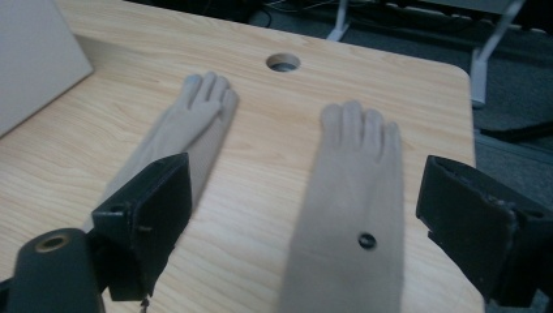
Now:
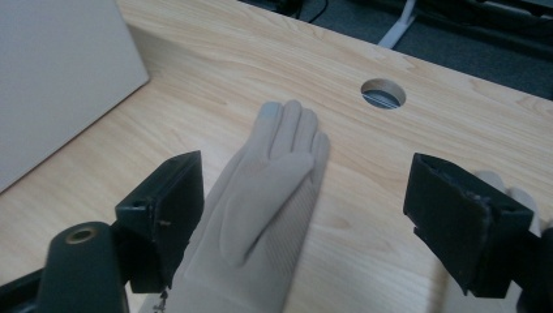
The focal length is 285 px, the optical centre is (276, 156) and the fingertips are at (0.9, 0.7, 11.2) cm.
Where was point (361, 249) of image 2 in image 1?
[260, 160]
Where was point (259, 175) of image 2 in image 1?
[180, 119]
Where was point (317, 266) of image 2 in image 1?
[226, 173]
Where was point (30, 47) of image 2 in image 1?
out of view
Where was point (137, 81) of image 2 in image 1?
[82, 72]
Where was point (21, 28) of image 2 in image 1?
out of view
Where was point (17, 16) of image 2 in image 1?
out of view
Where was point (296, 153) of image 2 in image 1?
[208, 102]
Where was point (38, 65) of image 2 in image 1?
out of view
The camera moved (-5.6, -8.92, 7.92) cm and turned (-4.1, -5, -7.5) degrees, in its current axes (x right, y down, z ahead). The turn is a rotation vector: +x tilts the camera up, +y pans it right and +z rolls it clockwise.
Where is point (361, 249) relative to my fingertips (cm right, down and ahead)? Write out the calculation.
In image 1: (260, 160)
Lens distortion: small
Corrected for the turn = (260, 160) rotated by (4.1, 5, 7.5) degrees = (286, 139)
Parallax in y = 139 − 249 = -110 px
Pixels from centre = 139 − 156 = -17 px
Depth = (focal length × move down − pixels from centre × move ahead) ÷ parallax = (285 × (-8.92) − (-17) × 7.92) ÷ (-110) = (-2542.2 − (-134.64)) ÷ (-110) = -2407.56 ÷ (-110) = 21.9 cm
Right of the camera = (x − centre x) × depth ÷ focal length = (361 − 276) × 21.9 ÷ 285 = 6.5 cm
Down from the camera = (y − centre y) × depth ÷ focal length = (249 − 156) × 21.9 ÷ 285 = 7.1 cm
From the fingertips = (right, down, depth) − fingertips = (6.5, 7.1, 21.9) − (0.9, 0.7, 11.2) = (5.6, 6.4, 10.7) cm
Between the fingers? no
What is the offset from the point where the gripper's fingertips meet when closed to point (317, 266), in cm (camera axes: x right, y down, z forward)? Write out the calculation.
In image 1: (226, 173)
Lens distortion: small
Corrected for the turn = (226, 173) rotated by (4.1, 5, 7.5) degrees = (251, 148)
Parallax in y = 148 − 266 = -118 px
Pixels from centre = 148 − 156 = -8 px
Depth = (focal length × move down − pixels from centre × move ahead) ÷ parallax = (285 × (-8.92) − (-8) × 7.92) ÷ (-118) = (-2542.2 − (-63.36)) ÷ (-118) = -2478.84 ÷ (-118) = 21.0 cm
Right of the camera = (x − centre x) × depth ÷ focal length = (317 − 276) × 21.0 ÷ 285 = 3.0 cm
Down from the camera = (y − centre y) × depth ÷ focal length = (266 − 156) × 21.0 ÷ 285 = 8.1 cm
From the fingertips = (right, down, depth) − fingertips = (3.0, 8.1, 21.0) − (0.9, 0.7, 11.2) = (2.1, 7.4, 9.8) cm
Between the fingers? no
